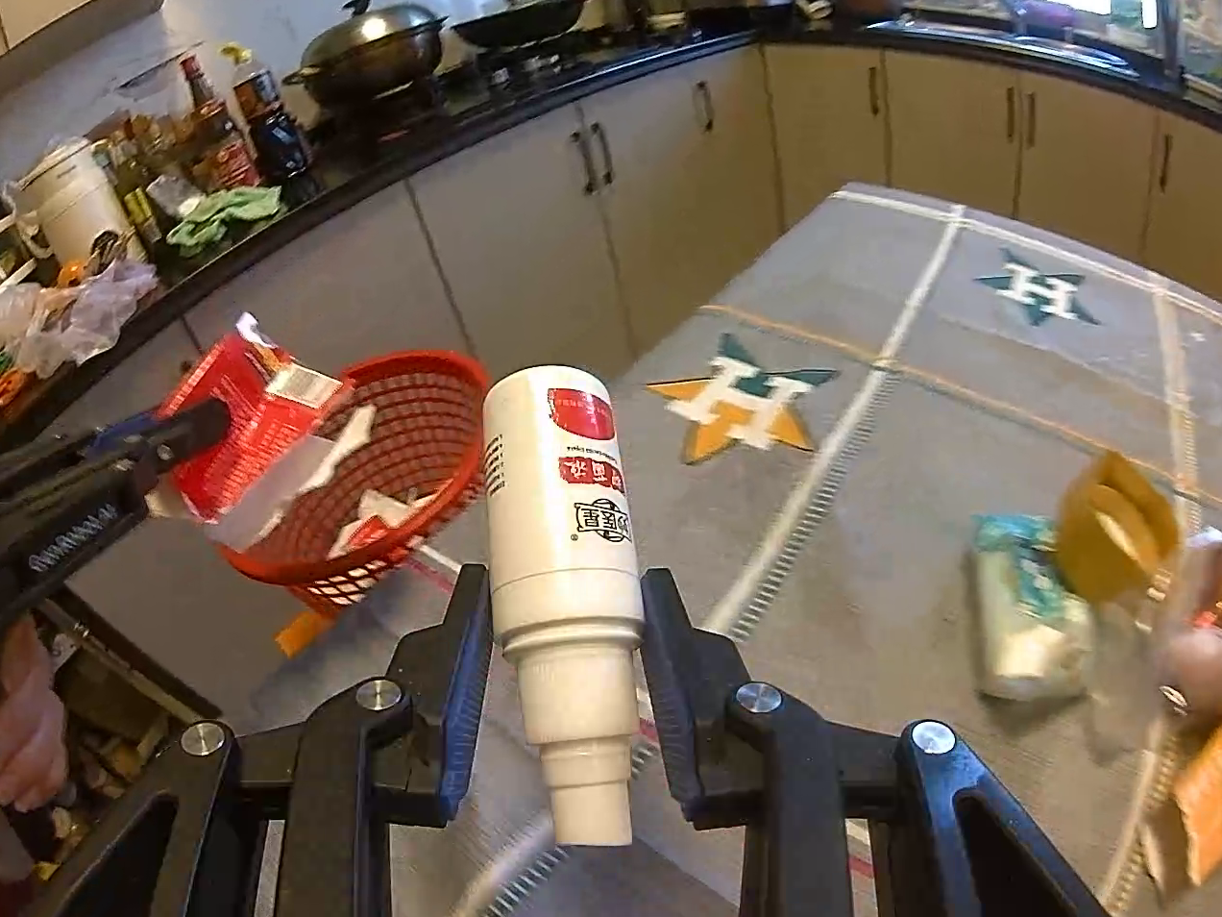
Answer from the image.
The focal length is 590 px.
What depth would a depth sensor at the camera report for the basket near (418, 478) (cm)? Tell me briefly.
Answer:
I'd say 47.9 cm.
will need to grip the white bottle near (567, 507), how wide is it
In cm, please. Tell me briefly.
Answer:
2.9 cm, roughly.
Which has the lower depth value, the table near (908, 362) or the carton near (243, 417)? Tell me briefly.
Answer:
Pretty sure it's the carton.
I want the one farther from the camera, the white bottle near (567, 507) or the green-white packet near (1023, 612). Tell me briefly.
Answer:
The green-white packet is the more distant one.
